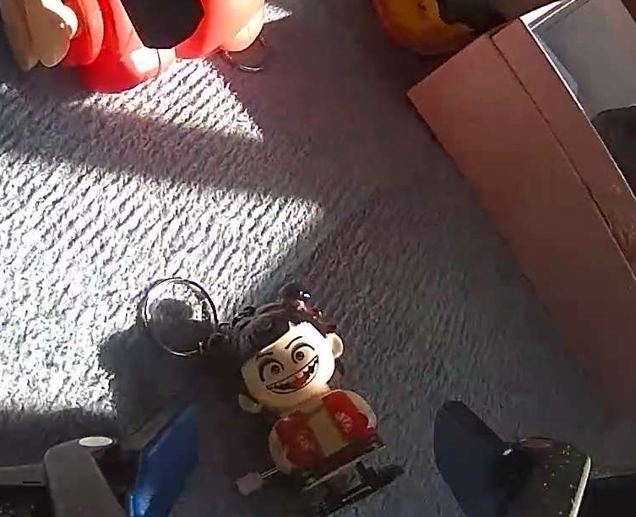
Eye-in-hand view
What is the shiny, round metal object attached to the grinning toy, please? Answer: A key ring
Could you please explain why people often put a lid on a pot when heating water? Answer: A lid traps heat and steam, so the water boils sooner.
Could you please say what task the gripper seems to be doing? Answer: It seems to be getting ready to pick up the small toy figure with the key ring.
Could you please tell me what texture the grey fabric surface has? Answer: Ribbed, woven-looking texture
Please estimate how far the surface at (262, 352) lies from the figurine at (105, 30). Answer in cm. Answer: My estimate is 10.3 cm.
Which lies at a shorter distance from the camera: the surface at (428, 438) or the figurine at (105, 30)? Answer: The figurine at (105, 30) is nearer the lens.
